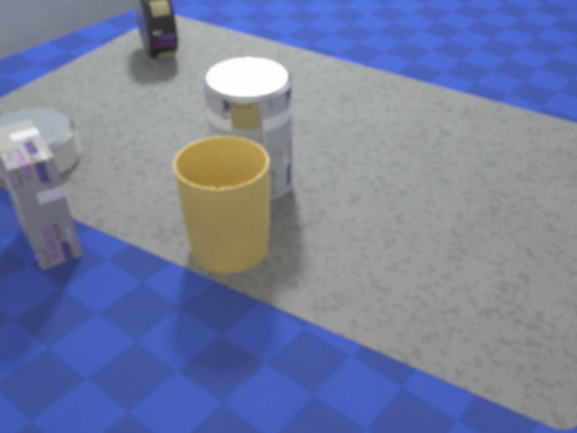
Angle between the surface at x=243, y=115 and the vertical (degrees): 0
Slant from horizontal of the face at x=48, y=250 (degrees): 89
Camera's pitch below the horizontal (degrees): 38
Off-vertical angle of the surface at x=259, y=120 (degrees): 0
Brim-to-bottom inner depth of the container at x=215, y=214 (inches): 3.2
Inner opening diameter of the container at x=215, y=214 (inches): 2.7
